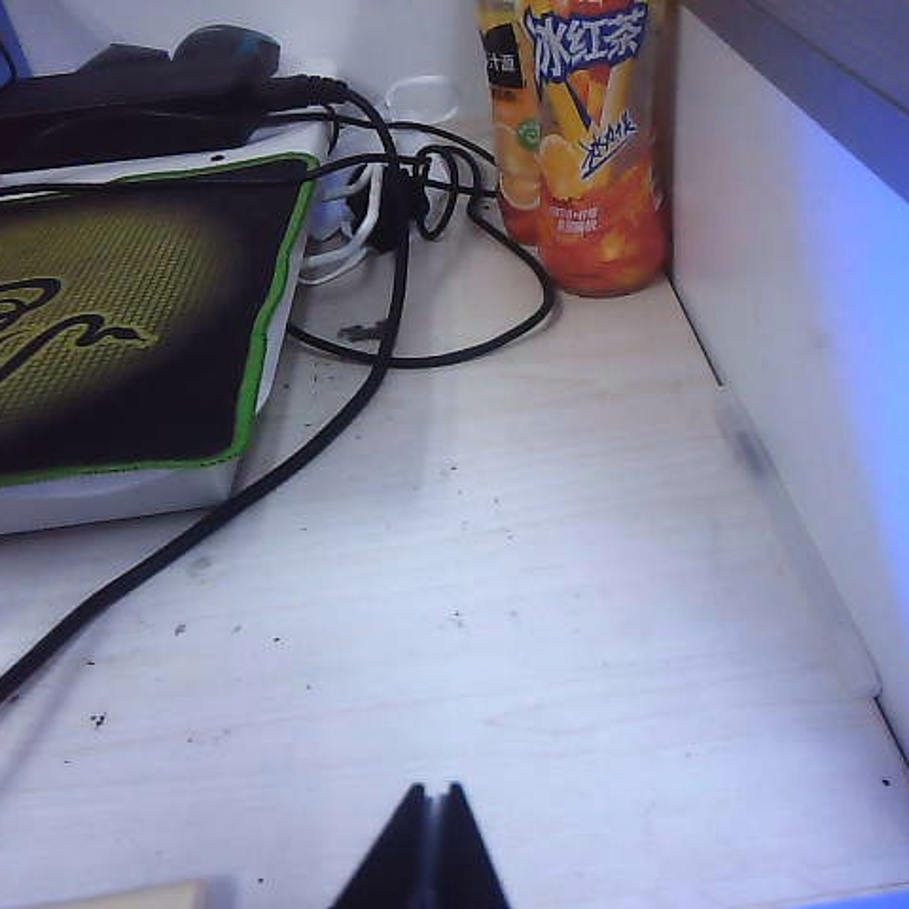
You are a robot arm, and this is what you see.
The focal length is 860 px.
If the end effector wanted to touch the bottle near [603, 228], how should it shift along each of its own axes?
right 0.045 meters / down 0.046 meters / forward 0.357 meters

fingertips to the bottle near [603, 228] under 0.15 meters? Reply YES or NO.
NO

